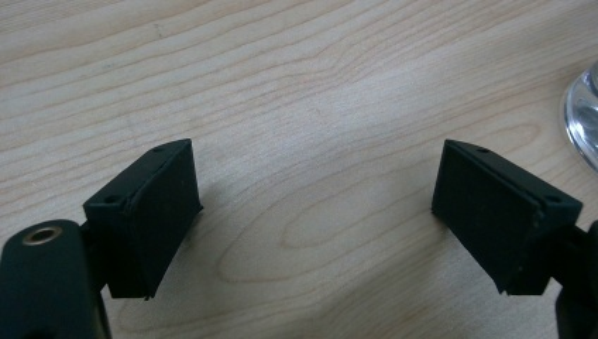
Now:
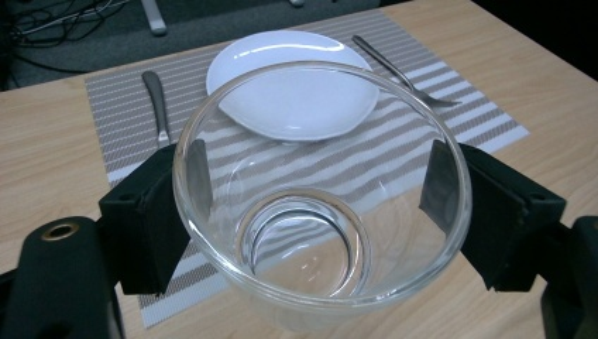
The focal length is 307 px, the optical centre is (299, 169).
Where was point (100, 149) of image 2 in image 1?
out of view
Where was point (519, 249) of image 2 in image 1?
on the gripper
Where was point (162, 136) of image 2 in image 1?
out of view
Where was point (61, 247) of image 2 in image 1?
on the gripper
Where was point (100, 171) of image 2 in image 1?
out of view
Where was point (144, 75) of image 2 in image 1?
out of view
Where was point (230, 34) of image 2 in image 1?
out of view
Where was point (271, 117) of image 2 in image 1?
out of view
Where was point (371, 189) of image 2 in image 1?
out of view
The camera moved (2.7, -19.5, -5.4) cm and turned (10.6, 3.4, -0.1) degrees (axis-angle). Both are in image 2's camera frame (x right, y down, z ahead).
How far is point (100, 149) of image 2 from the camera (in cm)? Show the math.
In image 1: out of view, so can't triangulate
Estimated depth ≈ 30.7 cm
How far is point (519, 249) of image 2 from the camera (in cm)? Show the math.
In image 1: it moves with the camera, so can't triangulate
Estimated depth ≈ 7.4 cm
